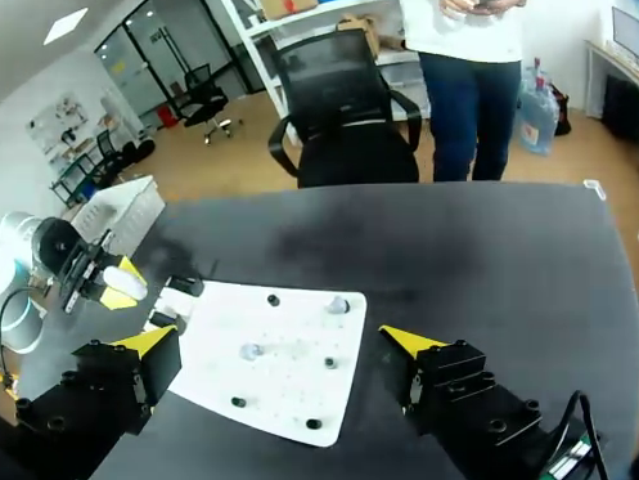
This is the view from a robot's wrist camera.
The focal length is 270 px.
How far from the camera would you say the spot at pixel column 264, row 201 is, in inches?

17.6

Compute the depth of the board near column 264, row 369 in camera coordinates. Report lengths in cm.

25.0

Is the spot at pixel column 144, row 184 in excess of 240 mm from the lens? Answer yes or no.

yes

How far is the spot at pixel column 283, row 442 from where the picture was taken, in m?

0.201

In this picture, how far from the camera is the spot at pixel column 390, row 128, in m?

1.112

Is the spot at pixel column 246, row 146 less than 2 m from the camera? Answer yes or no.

no

